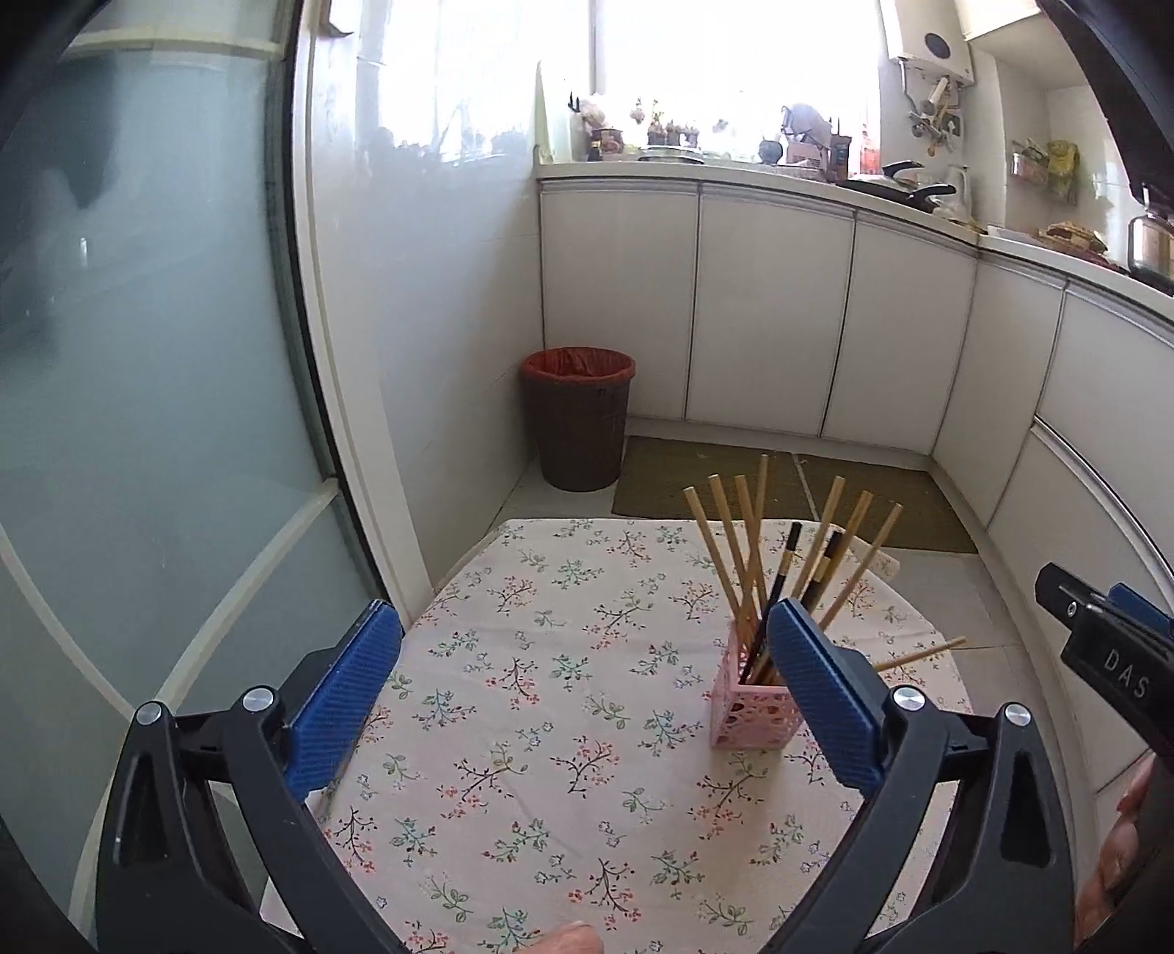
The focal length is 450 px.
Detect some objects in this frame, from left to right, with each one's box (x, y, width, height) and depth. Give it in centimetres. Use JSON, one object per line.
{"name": "brown trash can", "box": [520, 347, 115, 145], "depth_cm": 96.7}
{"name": "green floor mat", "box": [613, 437, 364, 116], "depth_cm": 118.1}
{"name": "pink plastic basket", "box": [710, 623, 93, 126], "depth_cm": 29.6}
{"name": "wooden chopstick", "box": [734, 475, 33, 136], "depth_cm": 31.9}
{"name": "black-handled pan", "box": [839, 176, 118, 37], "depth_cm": 85.5}

